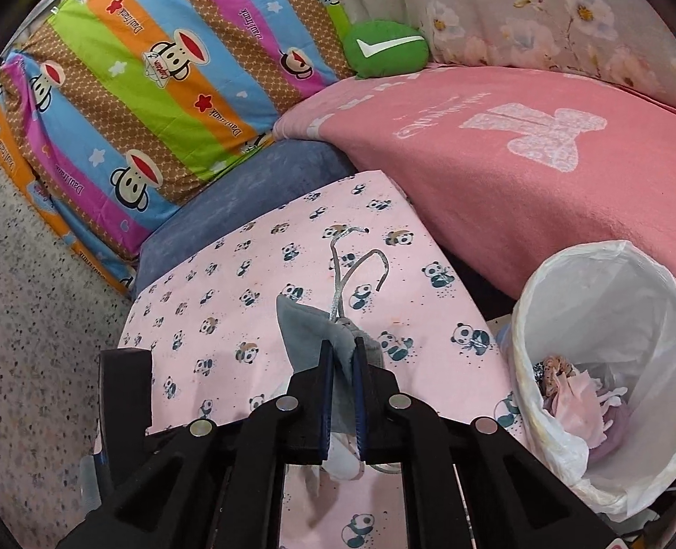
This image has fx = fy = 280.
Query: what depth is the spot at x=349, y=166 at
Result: 74.7 cm.
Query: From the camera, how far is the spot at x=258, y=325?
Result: 32.6 cm.
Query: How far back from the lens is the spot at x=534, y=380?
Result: 14.9 cm.
